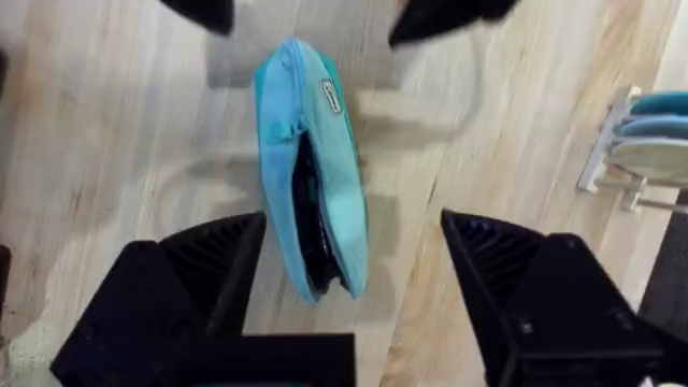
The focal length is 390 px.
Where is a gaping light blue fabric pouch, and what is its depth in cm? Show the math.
Location: (309, 166)
Endpoints: (286, 42), (329, 282)
Apparent size = sqrt((329 - 286)^2 + (282 - 42)^2) = 244 px
Physical size: about 21.5 cm
Depth = focal length * physical size / apparent size = 390 * 21.5 / 244 = 34.4 cm
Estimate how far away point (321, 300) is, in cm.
42.2
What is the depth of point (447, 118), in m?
0.418
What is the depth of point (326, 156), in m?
0.314
